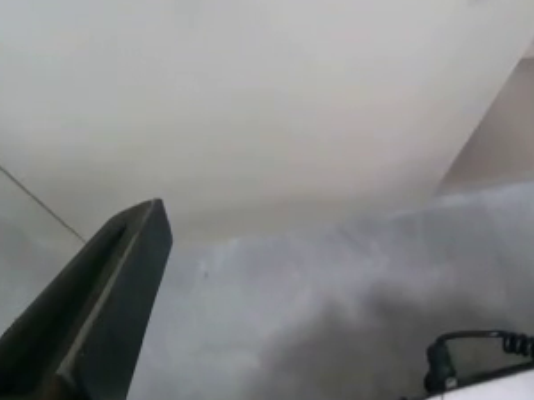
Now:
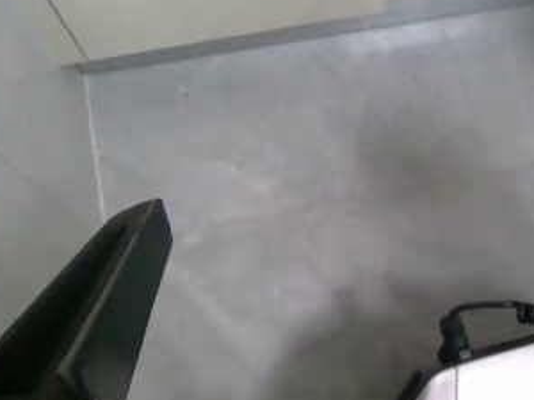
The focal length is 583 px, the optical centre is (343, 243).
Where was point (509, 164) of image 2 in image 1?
out of view
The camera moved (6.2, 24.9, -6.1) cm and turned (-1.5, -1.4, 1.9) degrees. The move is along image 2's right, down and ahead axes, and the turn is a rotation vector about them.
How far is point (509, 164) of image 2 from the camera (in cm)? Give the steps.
In image 1: out of view, so can't triangulate
Depth ~ 87.3 cm
